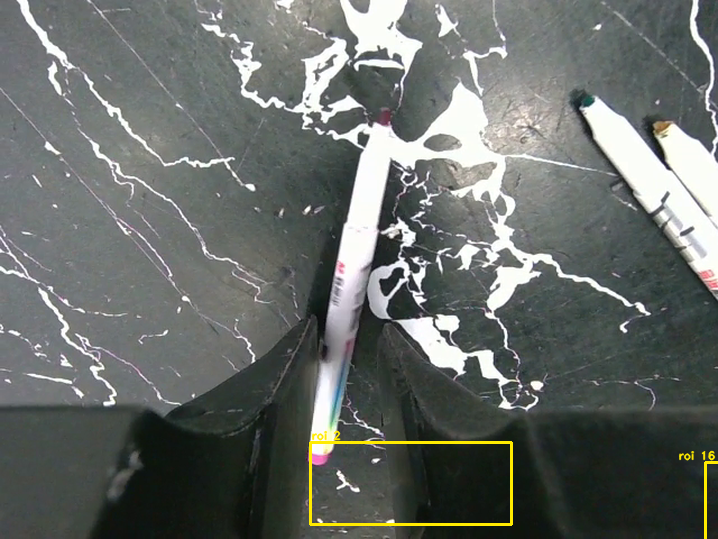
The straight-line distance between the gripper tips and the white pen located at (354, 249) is 3.6 cm.
